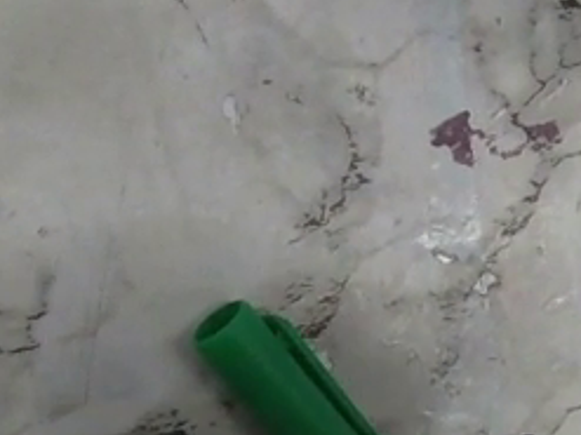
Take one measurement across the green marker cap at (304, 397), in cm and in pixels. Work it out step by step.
Physical size ≈ 1.5 cm
Edge pixels: (265, 432), (333, 374)
Size in the image = √((333 − 265)² + (432 − 374)²) = 89 px
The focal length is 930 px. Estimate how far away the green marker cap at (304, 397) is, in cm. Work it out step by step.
Depth = focal length × physical size / size in the image = 930 × 1.5 / 89 = 15.7 cm
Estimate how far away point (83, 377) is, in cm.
14.3
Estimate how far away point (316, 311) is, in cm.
15.5
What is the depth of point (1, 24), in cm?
12.6
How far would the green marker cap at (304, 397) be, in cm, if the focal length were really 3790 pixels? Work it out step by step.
Depth = focal length × physical size / size in the image = 3790 × 1.5 / 89 = 63.9 cm
